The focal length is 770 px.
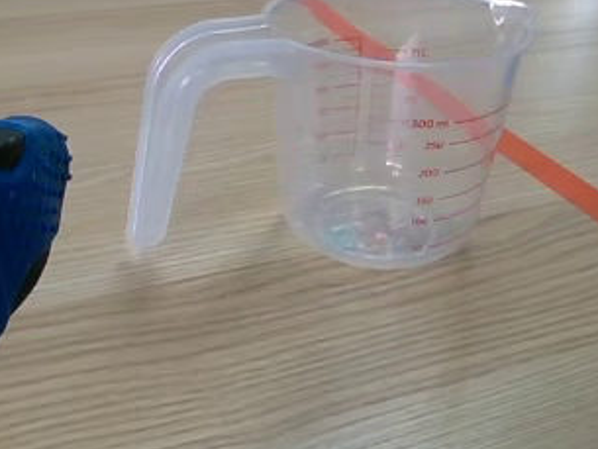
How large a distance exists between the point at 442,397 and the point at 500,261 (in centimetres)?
8.0

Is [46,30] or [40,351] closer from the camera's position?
[40,351]

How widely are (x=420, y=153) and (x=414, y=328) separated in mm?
58

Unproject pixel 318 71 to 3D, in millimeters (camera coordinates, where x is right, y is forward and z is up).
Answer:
(6, 237, 48)

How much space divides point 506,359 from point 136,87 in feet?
0.848

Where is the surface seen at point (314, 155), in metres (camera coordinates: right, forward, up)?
(0.005, 0.261, 0.024)

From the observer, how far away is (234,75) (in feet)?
0.823

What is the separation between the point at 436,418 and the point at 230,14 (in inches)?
15.02

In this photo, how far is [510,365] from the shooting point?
0.818ft

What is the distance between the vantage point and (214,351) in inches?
9.71

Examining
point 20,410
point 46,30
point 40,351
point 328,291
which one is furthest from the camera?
point 46,30

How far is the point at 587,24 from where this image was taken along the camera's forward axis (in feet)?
1.846

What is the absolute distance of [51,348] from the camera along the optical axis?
0.243 m

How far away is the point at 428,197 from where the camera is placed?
0.878 feet

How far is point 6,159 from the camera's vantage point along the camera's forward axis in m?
0.100

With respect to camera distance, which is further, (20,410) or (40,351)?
(40,351)

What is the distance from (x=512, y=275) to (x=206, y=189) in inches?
5.12

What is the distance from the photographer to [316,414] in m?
0.227

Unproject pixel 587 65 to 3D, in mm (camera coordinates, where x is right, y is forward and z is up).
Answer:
(182, 489, 101)

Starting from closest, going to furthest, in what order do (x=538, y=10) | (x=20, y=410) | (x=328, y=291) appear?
(x=20, y=410) < (x=328, y=291) < (x=538, y=10)

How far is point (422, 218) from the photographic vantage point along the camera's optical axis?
0.275 m

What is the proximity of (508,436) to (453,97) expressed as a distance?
0.101 metres

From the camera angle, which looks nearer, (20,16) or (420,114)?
(420,114)
